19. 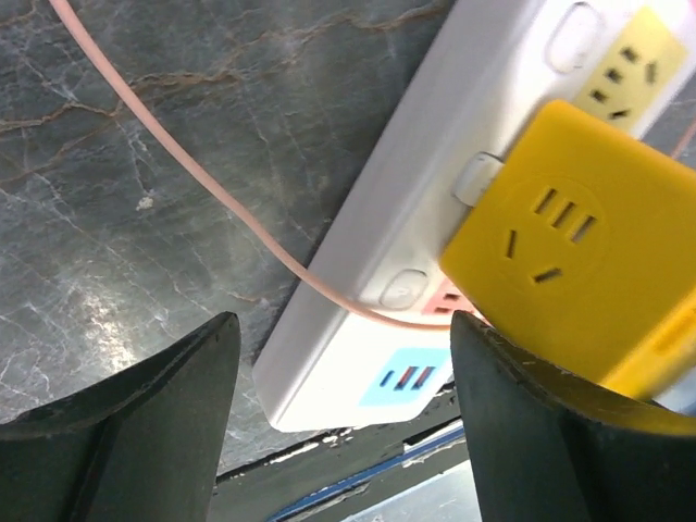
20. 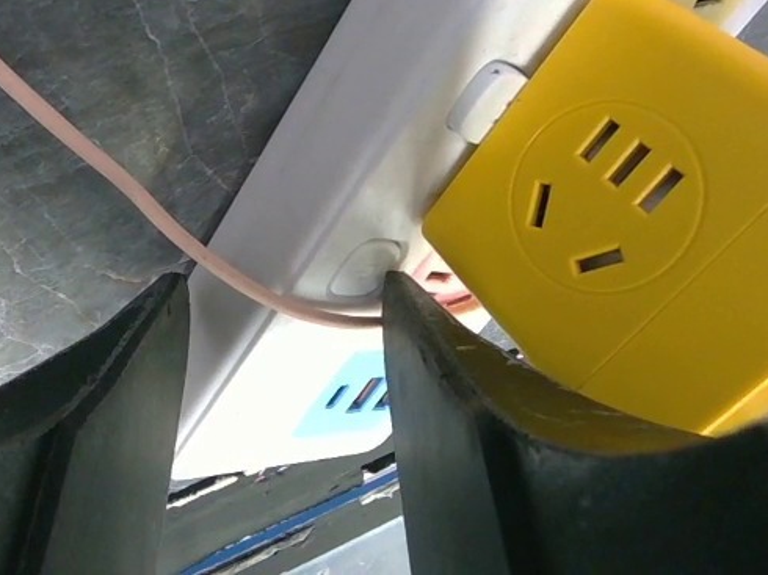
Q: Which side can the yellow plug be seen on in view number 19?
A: Right
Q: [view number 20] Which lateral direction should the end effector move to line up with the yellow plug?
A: Right
